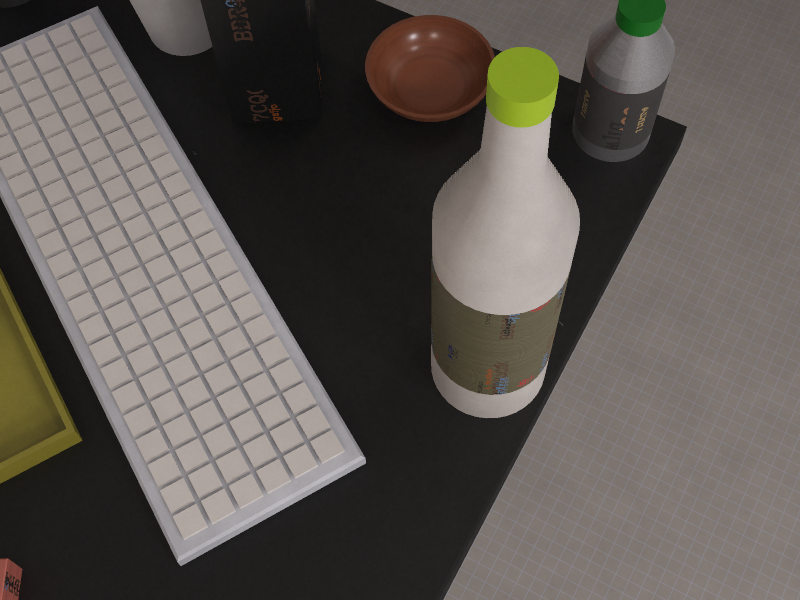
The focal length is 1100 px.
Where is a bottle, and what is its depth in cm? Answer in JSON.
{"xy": [623, 81], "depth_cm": 72.2}
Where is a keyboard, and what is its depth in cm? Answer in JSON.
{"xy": [158, 294], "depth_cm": 74.4}
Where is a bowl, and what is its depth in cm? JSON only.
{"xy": [429, 67], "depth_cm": 84.1}
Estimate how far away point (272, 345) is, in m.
0.721
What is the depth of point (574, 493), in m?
1.331
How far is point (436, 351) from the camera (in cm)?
67.6
